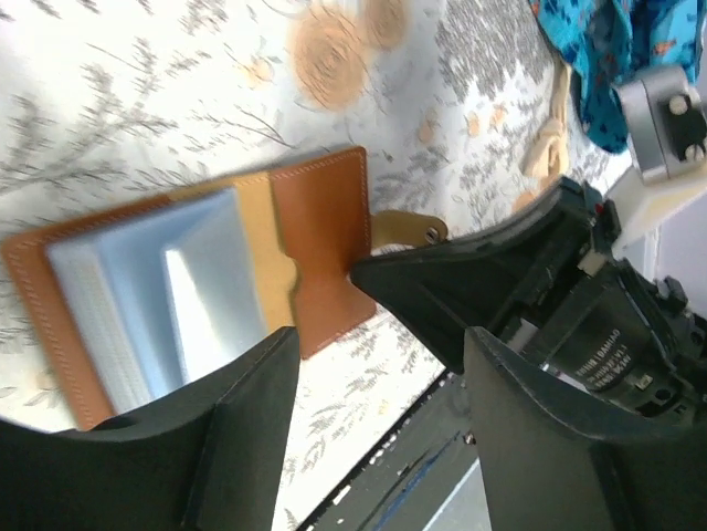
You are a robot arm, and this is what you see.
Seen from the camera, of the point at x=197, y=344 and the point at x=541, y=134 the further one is the point at x=541, y=134.
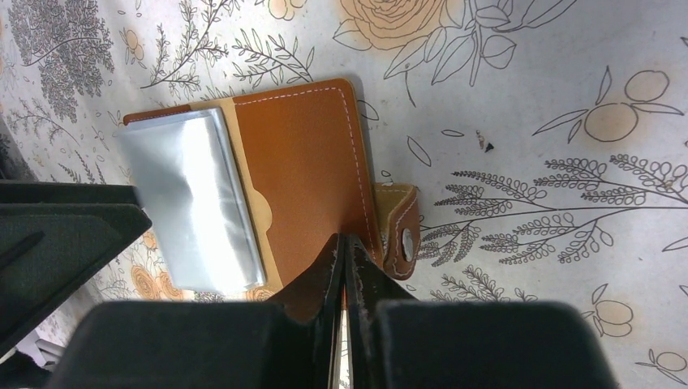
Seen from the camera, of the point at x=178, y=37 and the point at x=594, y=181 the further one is the point at x=178, y=37.
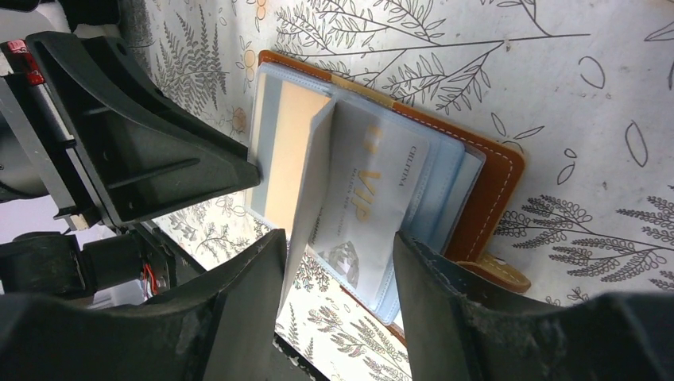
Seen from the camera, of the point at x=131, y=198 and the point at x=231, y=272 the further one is the point at x=131, y=198.
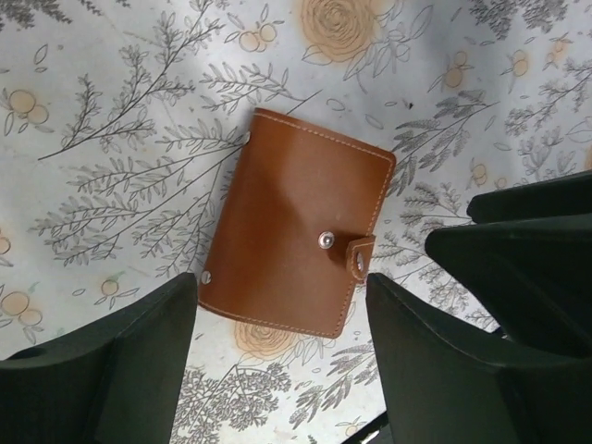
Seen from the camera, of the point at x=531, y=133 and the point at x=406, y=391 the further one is the point at x=531, y=133.
